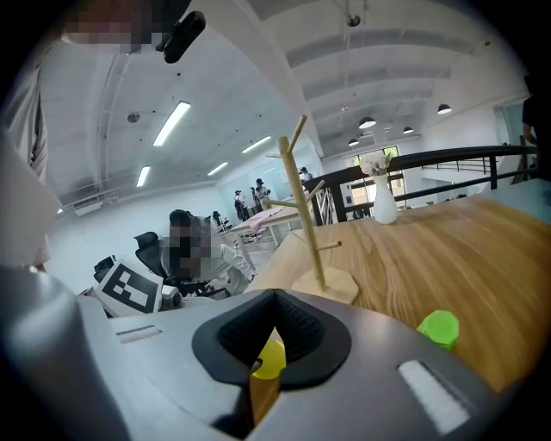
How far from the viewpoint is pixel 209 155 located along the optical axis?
4963mm

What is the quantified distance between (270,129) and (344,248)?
5.633 m

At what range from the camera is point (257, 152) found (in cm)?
519.1

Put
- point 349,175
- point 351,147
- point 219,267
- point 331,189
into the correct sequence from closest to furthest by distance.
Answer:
point 349,175 < point 331,189 < point 219,267 < point 351,147

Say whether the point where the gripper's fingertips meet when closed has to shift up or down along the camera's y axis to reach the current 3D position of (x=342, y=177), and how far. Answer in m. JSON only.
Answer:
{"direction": "up", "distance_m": 0.325}

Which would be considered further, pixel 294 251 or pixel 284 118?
pixel 284 118

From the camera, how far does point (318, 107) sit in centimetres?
350.2

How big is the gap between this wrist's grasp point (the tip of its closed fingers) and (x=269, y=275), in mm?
342

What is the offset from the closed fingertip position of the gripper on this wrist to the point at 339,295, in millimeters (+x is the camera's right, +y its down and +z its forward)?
(146, 100, 134)

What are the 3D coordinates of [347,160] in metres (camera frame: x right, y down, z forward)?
(3.634, -3.129, 5.615)

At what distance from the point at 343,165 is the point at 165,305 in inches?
289.88

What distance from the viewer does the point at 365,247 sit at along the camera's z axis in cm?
37.3

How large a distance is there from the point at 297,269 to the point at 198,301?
0.306m

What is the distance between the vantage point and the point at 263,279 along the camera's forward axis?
0.412m

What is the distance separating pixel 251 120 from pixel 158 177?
4.350 meters

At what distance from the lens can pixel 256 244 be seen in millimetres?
3272

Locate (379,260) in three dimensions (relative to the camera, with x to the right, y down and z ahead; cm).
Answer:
(28.9, 10.3, 29.4)

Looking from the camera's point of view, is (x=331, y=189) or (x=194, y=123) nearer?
(x=331, y=189)

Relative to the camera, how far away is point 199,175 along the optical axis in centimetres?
577.0

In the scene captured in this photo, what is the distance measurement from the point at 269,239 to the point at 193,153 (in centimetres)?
452.3

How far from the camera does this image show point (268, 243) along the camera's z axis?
308.2cm

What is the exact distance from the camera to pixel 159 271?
116.7cm

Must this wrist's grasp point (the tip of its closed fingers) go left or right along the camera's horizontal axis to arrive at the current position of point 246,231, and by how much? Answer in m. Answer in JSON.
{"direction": "left", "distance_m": 0.320}

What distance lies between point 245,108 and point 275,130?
190.7cm

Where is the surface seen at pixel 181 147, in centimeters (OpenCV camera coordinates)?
(-321.6, -261.5, 354.5)

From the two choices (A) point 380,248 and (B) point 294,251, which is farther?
(B) point 294,251

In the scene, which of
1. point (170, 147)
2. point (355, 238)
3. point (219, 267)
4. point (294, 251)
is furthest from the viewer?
point (170, 147)
